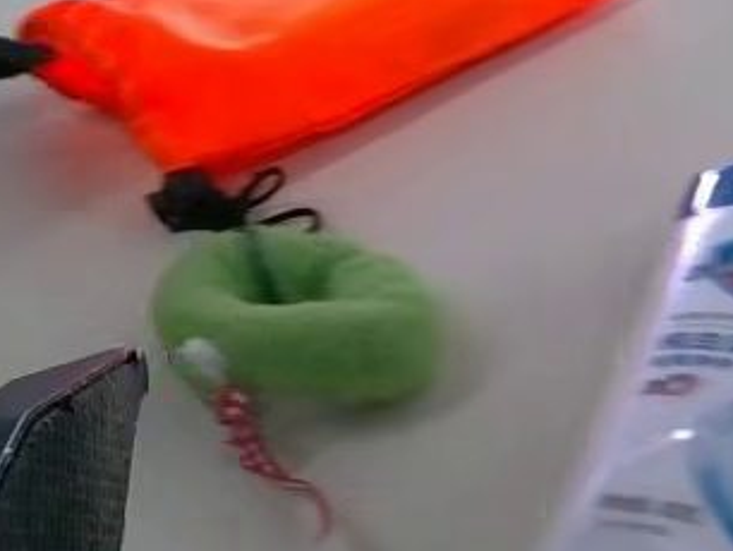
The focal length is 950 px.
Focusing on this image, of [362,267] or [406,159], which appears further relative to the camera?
[406,159]

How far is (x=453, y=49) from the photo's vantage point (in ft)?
1.10

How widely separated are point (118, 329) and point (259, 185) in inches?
2.86

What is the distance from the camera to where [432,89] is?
335mm

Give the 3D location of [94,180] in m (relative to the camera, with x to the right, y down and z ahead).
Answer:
(-0.095, -0.033, 0.333)

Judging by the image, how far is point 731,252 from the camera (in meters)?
0.20

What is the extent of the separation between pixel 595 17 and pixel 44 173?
21.0cm

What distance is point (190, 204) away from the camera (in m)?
0.29

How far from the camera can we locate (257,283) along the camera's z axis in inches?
9.66

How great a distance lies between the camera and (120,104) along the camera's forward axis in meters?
0.32

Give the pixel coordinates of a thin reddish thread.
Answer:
(262, 446)

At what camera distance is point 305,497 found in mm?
193

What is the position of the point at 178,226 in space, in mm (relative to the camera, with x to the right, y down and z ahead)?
(-58, -15, 293)

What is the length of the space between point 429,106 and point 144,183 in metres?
0.10

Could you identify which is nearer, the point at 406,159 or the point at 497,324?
the point at 497,324

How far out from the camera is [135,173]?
329mm

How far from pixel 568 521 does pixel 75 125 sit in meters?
0.28
